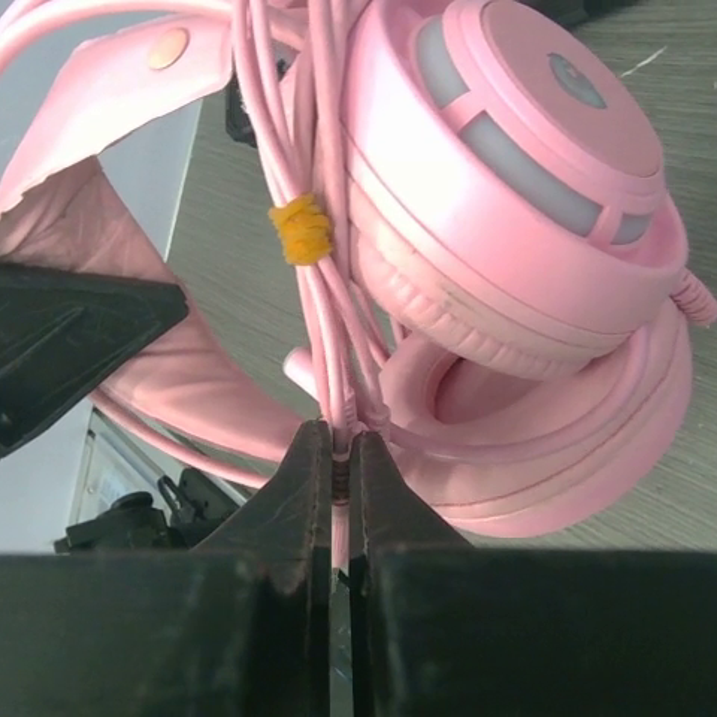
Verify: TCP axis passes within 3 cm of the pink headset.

no

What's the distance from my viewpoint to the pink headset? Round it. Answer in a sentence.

The pink headset is at a depth of 13 cm.

